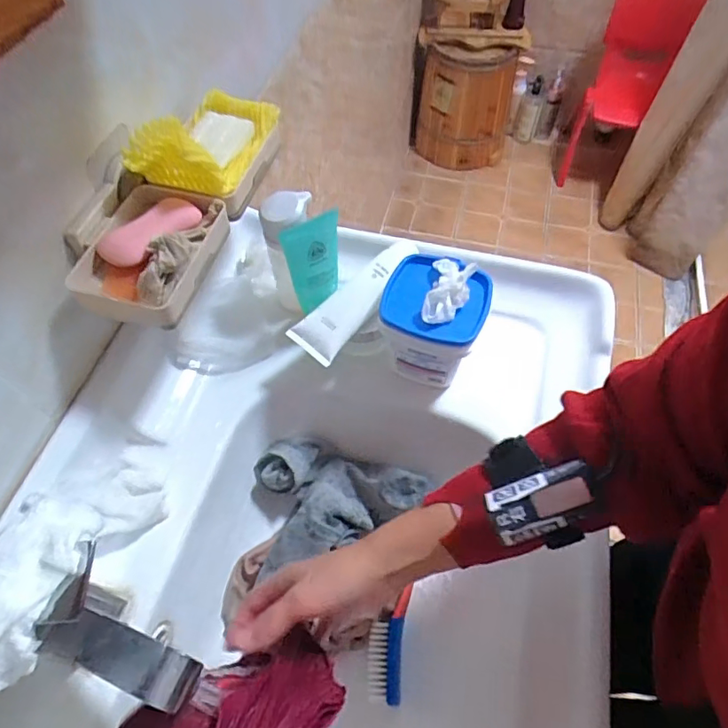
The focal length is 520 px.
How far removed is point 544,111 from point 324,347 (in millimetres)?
1220

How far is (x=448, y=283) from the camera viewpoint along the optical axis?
1.463 ft

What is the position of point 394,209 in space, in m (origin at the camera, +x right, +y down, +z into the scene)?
(0.086, -0.442, 1.496)

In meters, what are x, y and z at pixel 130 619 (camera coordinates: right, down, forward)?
(-0.185, 0.203, 0.416)

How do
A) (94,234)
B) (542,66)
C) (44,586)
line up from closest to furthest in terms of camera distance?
1. (44,586)
2. (94,234)
3. (542,66)

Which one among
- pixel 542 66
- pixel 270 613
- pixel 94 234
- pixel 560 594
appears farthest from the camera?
pixel 542 66

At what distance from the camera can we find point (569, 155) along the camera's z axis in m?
1.480

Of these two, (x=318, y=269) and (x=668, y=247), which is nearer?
(x=318, y=269)

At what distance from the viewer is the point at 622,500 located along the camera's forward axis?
0.338 meters

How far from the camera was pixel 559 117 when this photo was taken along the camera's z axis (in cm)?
141.1

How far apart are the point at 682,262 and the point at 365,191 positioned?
2.831ft

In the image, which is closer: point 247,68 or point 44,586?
point 44,586

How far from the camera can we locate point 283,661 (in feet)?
1.247

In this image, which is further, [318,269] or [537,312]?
[537,312]

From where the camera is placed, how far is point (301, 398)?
0.546 metres

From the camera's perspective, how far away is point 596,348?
1.692 ft

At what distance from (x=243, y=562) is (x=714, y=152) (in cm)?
133.4

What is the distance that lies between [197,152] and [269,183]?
352 millimetres

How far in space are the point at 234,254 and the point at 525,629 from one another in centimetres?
48.0

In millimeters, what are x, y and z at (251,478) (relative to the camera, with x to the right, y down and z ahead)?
(-116, 118, 540)

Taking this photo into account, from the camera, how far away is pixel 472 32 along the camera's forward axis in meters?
1.044

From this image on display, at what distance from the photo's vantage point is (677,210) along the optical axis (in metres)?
1.282

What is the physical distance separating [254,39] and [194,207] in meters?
0.278
